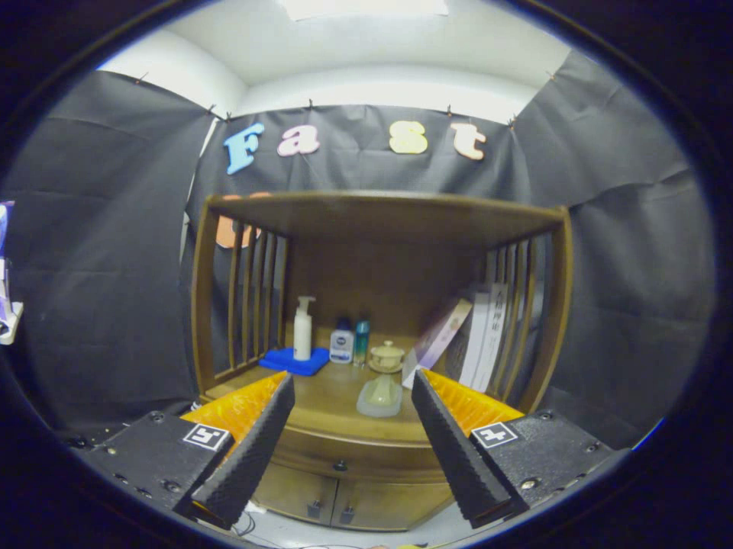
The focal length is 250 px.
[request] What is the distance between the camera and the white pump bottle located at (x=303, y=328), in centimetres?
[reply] 58 centimeters
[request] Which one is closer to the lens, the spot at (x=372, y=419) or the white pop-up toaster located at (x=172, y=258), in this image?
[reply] Not found
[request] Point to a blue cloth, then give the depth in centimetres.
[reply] (x=287, y=362), 52 centimeters
